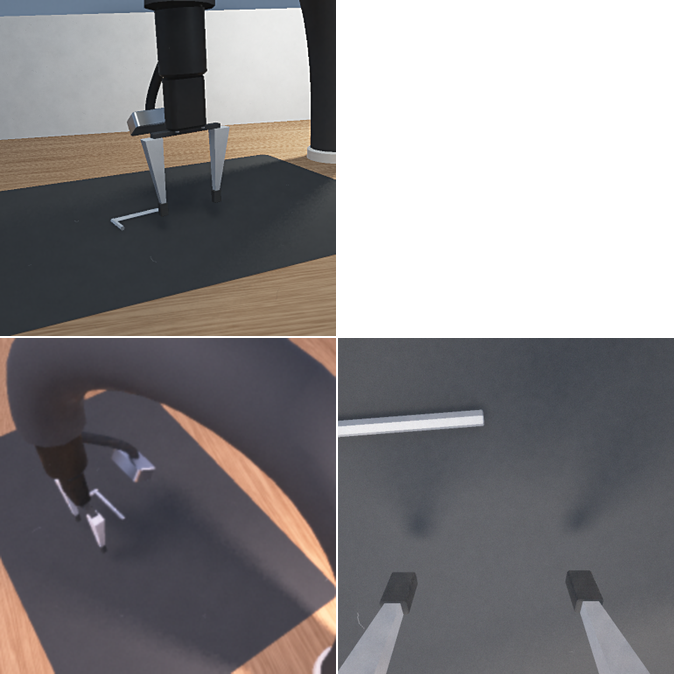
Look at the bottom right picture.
I want the one farther from the camera, the hex key located at (x=355, y=430) or the spot at pixel (x=414, y=556).
A: the spot at pixel (x=414, y=556) B: the hex key located at (x=355, y=430)
A
Which is the far one, the spot at pixel (x=522, y=567) or the spot at pixel (x=464, y=451)?
A: the spot at pixel (x=522, y=567) B: the spot at pixel (x=464, y=451)
A
checking depth order, the spot at pixel (x=444, y=516) or the spot at pixel (x=508, y=378) nearer the camera?
A: the spot at pixel (x=508, y=378) B: the spot at pixel (x=444, y=516)
A
Order the spot at pixel (x=360, y=633) and the spot at pixel (x=633, y=387) by distance to the camera: which is closest?
A: the spot at pixel (x=360, y=633) B: the spot at pixel (x=633, y=387)
B
